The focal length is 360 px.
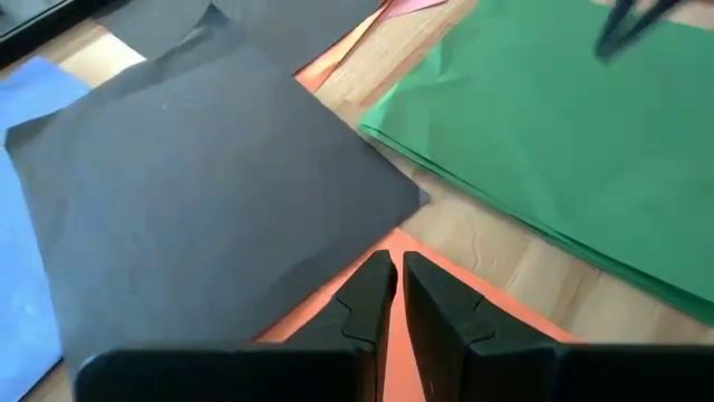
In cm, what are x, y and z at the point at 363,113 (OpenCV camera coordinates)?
(0.3, -7.2, 28.8)

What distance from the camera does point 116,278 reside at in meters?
0.234

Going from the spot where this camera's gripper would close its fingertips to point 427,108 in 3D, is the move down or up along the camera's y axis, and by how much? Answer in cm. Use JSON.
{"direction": "up", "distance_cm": 9.2}

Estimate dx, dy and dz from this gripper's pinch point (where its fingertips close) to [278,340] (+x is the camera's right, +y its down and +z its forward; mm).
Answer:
(-56, 58, 93)

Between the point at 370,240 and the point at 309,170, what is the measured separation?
73mm

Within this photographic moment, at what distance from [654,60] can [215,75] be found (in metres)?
0.370

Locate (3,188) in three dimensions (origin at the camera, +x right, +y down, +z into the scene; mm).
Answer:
(-289, -12, 290)

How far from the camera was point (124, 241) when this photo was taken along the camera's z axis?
24.9 cm

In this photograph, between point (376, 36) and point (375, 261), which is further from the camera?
point (376, 36)

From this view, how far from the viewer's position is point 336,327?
6.1cm

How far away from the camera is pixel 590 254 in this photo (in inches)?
8.16

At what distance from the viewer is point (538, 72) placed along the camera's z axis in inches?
11.41

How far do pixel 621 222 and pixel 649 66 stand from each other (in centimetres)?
15.1

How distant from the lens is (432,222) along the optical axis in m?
0.230

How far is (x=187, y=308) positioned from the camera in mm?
218

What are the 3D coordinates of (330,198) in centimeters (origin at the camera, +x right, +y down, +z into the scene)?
(-2.0, -0.4, 24.8)

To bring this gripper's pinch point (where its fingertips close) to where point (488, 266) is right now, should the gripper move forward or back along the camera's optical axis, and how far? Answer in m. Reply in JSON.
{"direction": "forward", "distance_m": 0.102}

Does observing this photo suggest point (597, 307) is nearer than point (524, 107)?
Yes

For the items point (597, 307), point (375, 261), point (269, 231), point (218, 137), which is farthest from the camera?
point (218, 137)

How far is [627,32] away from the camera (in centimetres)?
20.6

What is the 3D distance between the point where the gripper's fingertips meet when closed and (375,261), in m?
0.016

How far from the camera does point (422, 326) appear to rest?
0.080 metres

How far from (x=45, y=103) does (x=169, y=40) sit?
13.1 centimetres

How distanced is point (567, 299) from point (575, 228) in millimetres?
45

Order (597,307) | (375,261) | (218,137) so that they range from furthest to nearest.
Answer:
(218,137) → (597,307) → (375,261)

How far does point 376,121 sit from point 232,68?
15.8 centimetres

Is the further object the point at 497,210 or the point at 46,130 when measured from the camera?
the point at 46,130
